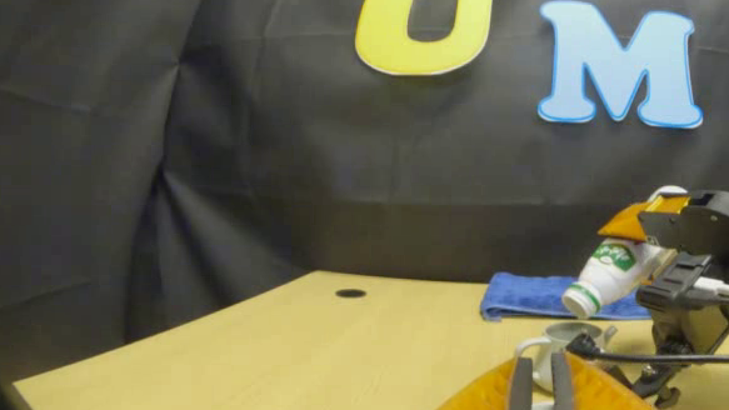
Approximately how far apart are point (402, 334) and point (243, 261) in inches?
22.04

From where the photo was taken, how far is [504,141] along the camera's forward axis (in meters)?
0.779

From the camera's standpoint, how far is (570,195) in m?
0.734

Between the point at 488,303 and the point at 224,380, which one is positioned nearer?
the point at 224,380

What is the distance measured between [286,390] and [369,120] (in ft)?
2.156

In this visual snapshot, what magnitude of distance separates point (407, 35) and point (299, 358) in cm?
77.3

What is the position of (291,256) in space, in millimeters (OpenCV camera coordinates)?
(-188, 143, 986)

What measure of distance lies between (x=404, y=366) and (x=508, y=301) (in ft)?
0.847

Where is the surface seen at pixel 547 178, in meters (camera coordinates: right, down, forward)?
(0.370, -0.062, 0.749)

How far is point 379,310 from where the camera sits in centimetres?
67.5

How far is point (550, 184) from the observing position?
0.747 m

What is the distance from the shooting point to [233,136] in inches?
37.36

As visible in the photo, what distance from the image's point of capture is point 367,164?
2.884ft

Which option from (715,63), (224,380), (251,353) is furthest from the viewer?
(715,63)

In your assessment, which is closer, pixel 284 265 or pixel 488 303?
pixel 488 303

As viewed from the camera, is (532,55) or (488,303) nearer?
(488,303)

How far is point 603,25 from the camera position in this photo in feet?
2.281

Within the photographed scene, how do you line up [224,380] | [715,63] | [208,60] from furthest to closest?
[208,60] > [715,63] > [224,380]

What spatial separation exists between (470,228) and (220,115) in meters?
0.685

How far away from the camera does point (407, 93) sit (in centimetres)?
85.0

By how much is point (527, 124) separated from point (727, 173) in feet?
1.625

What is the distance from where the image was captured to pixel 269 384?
39.7cm

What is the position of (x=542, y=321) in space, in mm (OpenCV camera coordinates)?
(265, 216, 561)
